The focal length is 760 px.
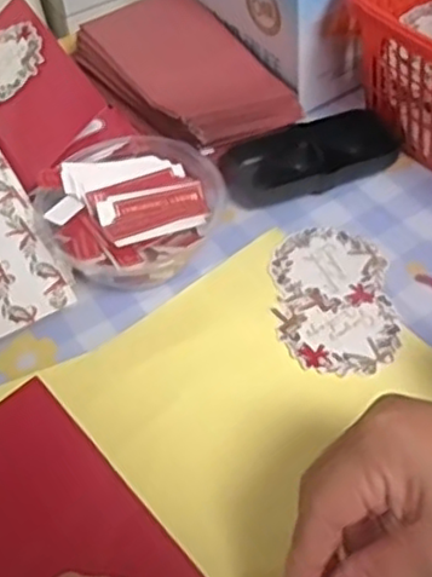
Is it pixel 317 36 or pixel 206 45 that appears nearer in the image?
pixel 317 36

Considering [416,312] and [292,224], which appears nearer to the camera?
[416,312]

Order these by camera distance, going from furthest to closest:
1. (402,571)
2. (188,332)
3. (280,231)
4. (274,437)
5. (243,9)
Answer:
(243,9) > (280,231) > (188,332) > (274,437) > (402,571)

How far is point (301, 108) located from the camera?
1.791 ft

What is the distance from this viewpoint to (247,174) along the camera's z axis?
513 mm

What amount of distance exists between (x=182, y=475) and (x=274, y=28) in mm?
318

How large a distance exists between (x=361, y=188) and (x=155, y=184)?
0.468 ft

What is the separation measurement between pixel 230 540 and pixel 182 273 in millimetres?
163

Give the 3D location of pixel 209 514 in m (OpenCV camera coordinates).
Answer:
(-0.003, 0.107, 0.381)

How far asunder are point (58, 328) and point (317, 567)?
0.209 meters

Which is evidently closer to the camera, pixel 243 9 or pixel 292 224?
pixel 292 224

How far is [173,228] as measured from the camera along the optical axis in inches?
18.02

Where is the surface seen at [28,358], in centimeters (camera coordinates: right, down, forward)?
(-10.9, 4.0, 44.4)

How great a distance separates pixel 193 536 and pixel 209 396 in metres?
0.073

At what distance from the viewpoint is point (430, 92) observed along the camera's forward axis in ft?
1.572

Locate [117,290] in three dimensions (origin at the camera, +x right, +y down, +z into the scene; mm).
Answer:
(-60, 1, 468)

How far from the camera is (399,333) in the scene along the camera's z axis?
17.46 inches

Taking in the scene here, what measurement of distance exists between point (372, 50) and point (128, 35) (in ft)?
0.650

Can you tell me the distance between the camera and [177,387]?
421 mm

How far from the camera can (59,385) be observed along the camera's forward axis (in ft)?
1.407

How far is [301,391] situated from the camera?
41.7 centimetres

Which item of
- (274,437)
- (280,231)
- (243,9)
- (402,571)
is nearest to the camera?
(402,571)

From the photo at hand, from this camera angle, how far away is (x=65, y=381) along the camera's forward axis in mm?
429
